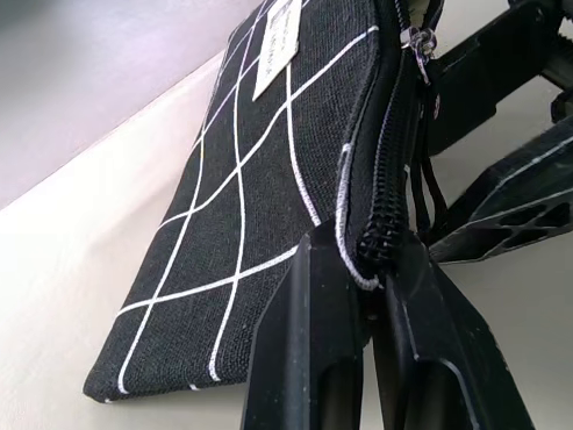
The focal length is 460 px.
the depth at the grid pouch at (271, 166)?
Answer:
13.6 cm
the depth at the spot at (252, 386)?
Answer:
6.2 cm
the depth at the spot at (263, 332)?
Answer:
6.9 cm
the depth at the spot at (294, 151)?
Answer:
12.7 cm
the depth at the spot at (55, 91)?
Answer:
26.5 cm
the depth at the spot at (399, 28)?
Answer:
11.4 cm
